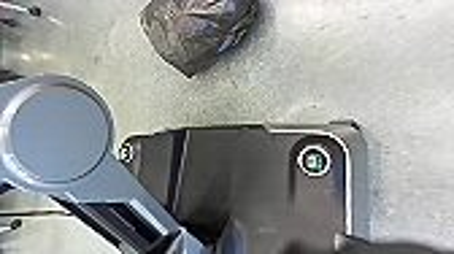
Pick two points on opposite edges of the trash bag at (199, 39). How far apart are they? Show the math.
Real span: about 27.6 cm
Edge pixels: (149, 39), (239, 39)
Apparent span = 239 - 149 = 90 px
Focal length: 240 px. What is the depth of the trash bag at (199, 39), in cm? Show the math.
Distance from the camera = focal length * real span / apparent span = 240 * 27.6 / 90 = 73.6 cm
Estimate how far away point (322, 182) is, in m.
0.42
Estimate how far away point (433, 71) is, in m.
0.57
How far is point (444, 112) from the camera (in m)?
0.55
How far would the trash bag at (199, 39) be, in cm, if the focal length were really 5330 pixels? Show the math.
Distance from the camera = focal length * real span / apparent span = 5330 * 27.6 / 90 = 1634.5 cm
